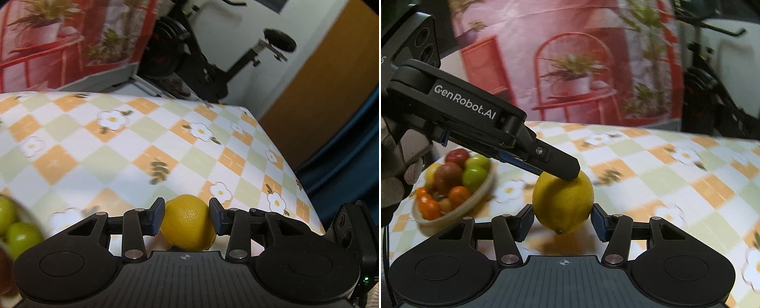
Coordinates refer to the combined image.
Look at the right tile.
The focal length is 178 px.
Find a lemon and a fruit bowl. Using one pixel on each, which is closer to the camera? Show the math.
Lemon: at (562, 201), depth ≈ 12.6 cm
Fruit bowl: at (459, 208), depth ≈ 21.9 cm
Comparison: 12.6 < 21.9
Answer: lemon
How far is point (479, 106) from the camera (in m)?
0.078
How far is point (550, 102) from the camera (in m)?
0.874
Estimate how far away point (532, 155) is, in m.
0.116
